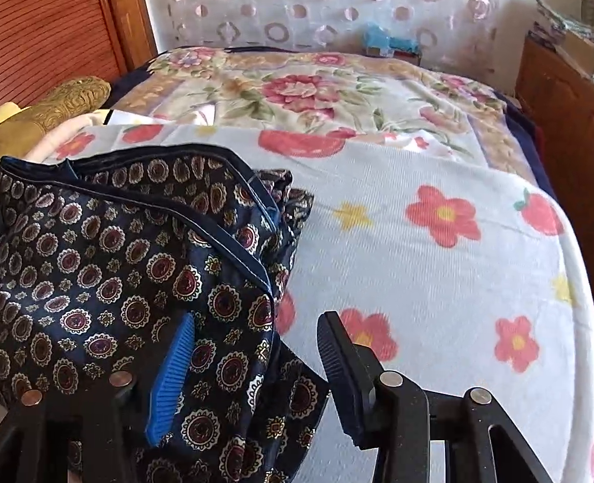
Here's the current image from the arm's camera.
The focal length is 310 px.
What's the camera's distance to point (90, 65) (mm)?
897 mm.
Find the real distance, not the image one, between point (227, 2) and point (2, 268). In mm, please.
2118 mm.
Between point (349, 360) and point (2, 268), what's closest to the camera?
Point (349, 360).
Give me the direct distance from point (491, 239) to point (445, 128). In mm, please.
801 mm.
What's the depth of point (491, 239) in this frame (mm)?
220 mm.
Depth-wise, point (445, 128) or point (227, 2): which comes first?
Point (445, 128).
